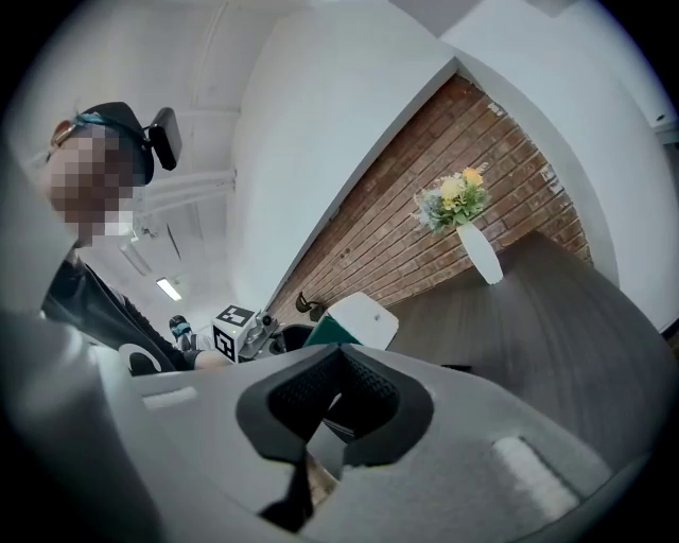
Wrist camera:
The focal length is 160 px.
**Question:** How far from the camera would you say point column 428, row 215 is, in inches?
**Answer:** Around 17.1 inches

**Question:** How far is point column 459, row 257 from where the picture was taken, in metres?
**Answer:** Around 0.587 metres

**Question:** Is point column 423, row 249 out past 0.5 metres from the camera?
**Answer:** Yes

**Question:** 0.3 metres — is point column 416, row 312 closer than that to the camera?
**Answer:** No

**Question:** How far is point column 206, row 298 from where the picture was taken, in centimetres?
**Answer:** Around 351.2 centimetres

